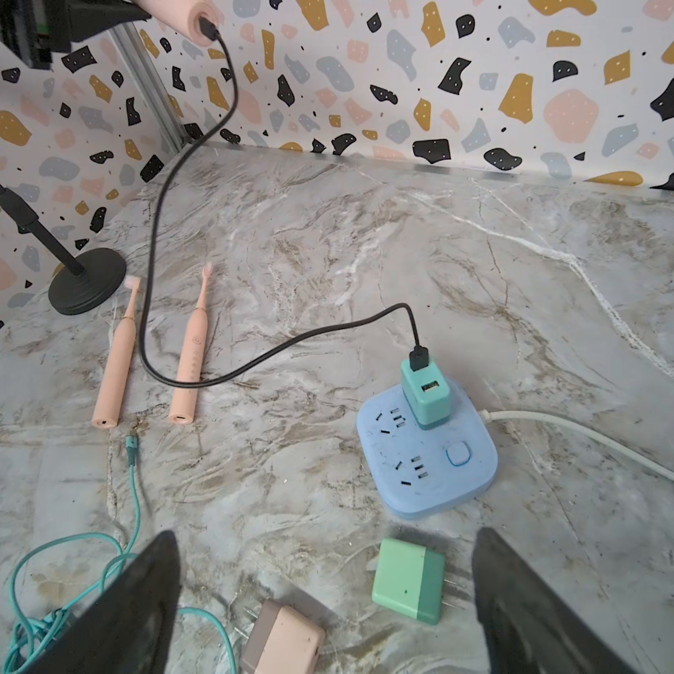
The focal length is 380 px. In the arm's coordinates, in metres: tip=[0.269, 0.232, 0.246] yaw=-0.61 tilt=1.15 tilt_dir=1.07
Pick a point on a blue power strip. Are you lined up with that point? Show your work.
Blue power strip: pixel (433, 467)
Where the gripper would land, going straight down: (400, 621)
Gap right in the picture ≈ 0.037 m
Gap up in the picture ≈ 0.088 m
Picture right, in the arm's axes = (cos(yaw), sin(yaw)) = (cos(-0.61), sin(-0.61)) = (0.820, -0.573)
Picture up, in the arm's axes = (-sin(yaw), cos(yaw)) = (0.573, 0.820)
Move = gap right * picture right + gap up * picture up = 0.037 * (0.820, -0.573) + 0.088 * (0.573, 0.820) = (0.081, 0.051) m
Target = tip + move = (0.269, 0.232) + (0.081, 0.051) = (0.350, 0.283) m
Length of the move = sqrt(0.081^2 + 0.051^2) = 0.096 m
Lined up (within 0.02 m)? 0.096 >= 0.02, so no
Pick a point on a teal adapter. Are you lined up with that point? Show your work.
Teal adapter: pixel (427, 396)
Where the gripper would land, going straight down: (400, 621)
Gap right in the picture ≈ 0.038 m
Gap up in the picture ≈ 0.120 m
Picture right, in the arm's axes = (cos(yaw), sin(yaw)) = (cos(-0.61), sin(-0.61)) = (0.820, -0.573)
Picture up, in the arm's axes = (-sin(yaw), cos(yaw)) = (0.573, 0.820)
Move = gap right * picture right + gap up * picture up = 0.038 * (0.820, -0.573) + 0.120 * (0.573, 0.820) = (0.100, 0.077) m
Target = tip + move = (0.269, 0.232) + (0.100, 0.077) = (0.369, 0.309) m
Length of the move = sqrt(0.100^2 + 0.077^2) = 0.126 m
Lined up (within 0.02 m)? 0.126 >= 0.02, so no
